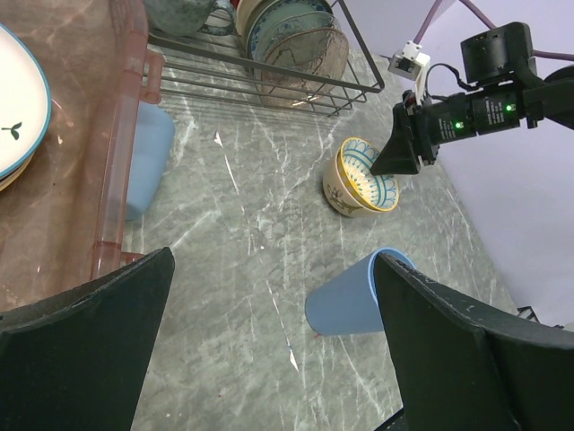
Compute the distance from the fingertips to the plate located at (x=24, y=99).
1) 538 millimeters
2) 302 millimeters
2

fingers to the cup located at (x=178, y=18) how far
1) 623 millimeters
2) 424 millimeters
2

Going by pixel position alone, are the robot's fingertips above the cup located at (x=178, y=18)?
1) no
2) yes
1

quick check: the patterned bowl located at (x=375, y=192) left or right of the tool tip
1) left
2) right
2

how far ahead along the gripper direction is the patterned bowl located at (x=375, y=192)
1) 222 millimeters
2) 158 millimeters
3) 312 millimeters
3

